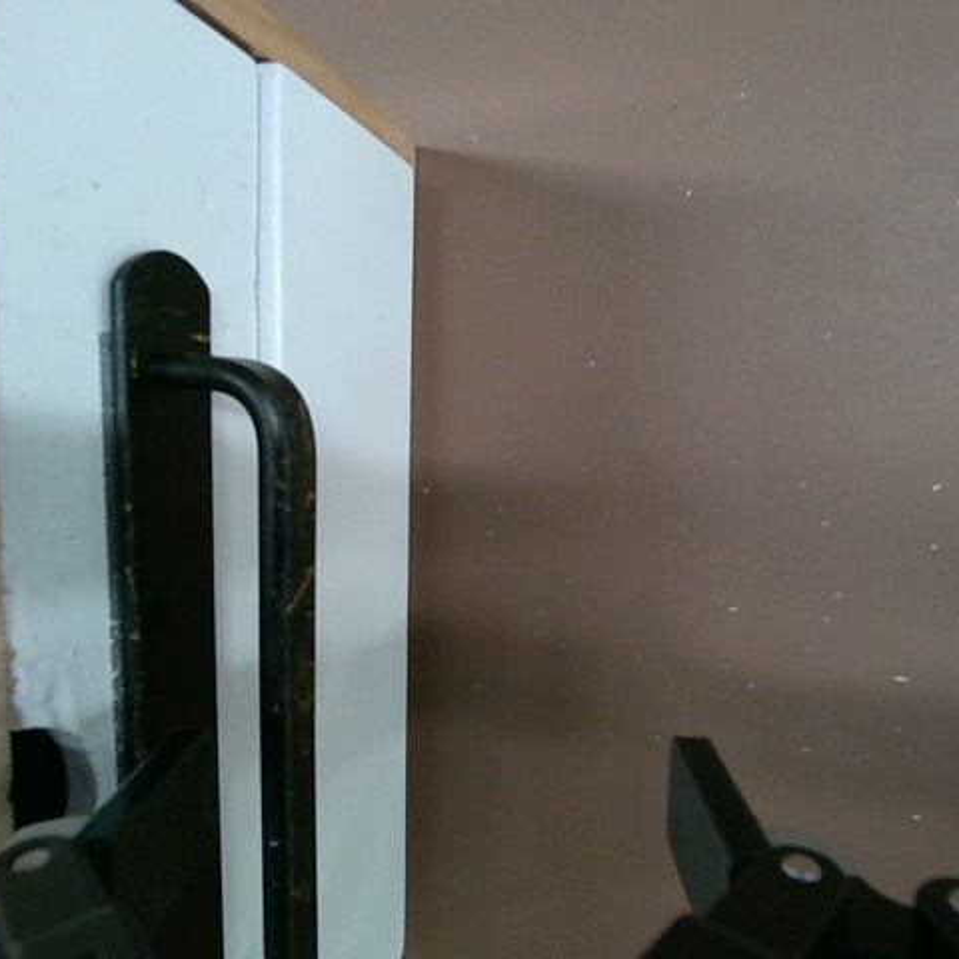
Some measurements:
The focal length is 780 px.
The thin black U-shaped handle located at (158, 358) closer than 6 cm to the fingertips? Reply YES or NO. NO
